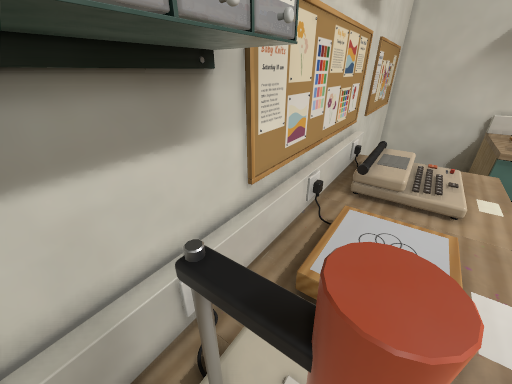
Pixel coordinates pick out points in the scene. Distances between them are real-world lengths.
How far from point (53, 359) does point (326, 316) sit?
1.124 feet

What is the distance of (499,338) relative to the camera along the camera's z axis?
406 millimetres

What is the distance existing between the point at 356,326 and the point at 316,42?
737 millimetres

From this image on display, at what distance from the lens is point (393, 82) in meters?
1.959

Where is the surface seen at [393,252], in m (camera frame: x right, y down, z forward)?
(0.065, 0.028, 0.110)

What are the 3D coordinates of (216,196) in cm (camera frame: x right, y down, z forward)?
(-8.1, 0.9, 48.0)

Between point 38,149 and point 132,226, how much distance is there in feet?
0.484

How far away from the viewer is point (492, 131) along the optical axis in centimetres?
171.2

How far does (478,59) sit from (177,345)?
2.441m

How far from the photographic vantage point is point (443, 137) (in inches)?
76.01

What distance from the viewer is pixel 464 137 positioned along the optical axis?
1855mm

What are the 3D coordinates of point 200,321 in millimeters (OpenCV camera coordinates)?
(-49, 114, 206)

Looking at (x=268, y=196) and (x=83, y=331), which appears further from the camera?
(x=268, y=196)

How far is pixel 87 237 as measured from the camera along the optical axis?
29.6 cm

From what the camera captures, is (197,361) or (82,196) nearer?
(82,196)

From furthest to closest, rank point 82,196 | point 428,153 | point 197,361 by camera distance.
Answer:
point 428,153 > point 197,361 > point 82,196

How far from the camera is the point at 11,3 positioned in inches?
4.62

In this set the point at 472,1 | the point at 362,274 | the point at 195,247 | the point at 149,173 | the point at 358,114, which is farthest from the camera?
the point at 472,1

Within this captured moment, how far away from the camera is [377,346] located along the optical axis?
74 mm

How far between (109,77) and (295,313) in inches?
12.20

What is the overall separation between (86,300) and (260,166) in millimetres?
410

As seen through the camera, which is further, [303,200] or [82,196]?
[303,200]

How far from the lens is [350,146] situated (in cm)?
108.6
